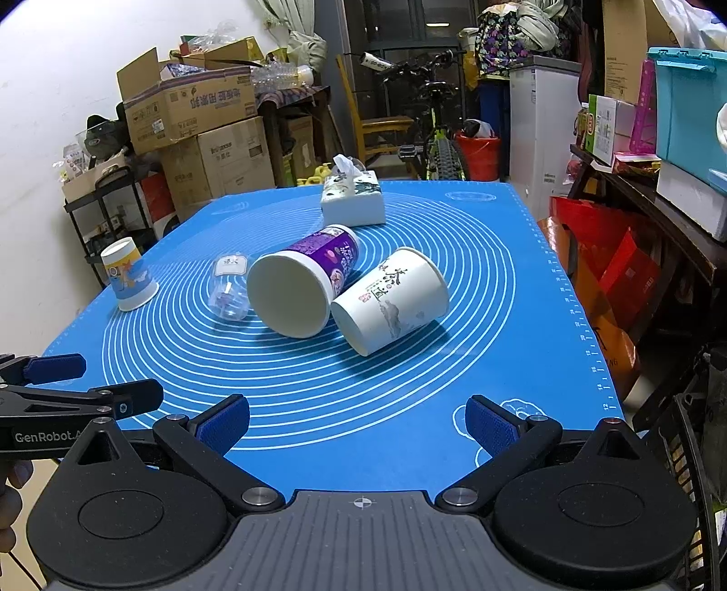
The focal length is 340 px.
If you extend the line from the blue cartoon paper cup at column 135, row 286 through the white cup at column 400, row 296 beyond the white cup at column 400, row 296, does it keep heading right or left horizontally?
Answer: right
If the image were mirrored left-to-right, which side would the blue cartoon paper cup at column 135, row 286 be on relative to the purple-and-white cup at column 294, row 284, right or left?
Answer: right
